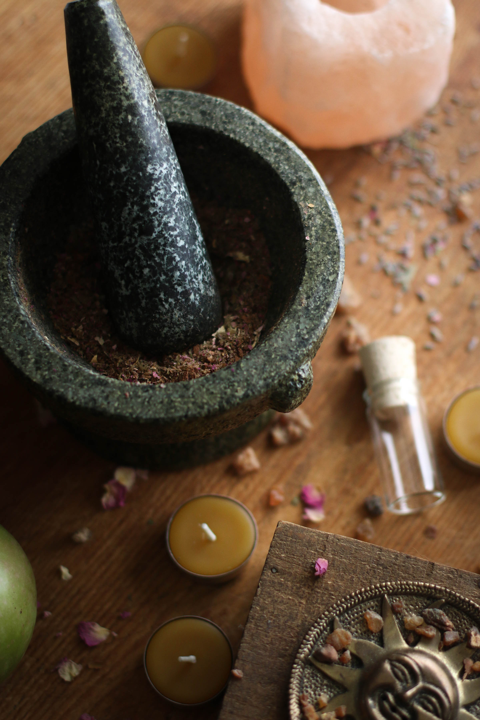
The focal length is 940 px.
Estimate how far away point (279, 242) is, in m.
0.359
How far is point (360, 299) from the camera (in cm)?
42.9
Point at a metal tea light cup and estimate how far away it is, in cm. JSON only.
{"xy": [222, 574], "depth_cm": 36.5}
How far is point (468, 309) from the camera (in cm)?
42.8
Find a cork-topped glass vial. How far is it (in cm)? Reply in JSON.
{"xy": [400, 426], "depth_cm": 40.0}
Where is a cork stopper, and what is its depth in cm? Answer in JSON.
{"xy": [390, 371], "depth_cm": 39.4}
